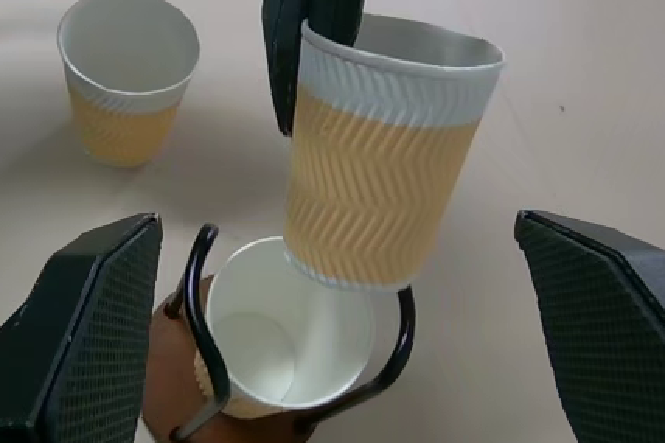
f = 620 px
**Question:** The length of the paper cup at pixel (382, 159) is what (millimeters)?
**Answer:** It's about 99 millimeters long.

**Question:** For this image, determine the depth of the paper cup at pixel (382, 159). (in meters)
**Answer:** I'd estimate 0.197 meters.

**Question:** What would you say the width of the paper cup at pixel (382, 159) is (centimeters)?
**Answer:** 5.8 centimeters, roughly.

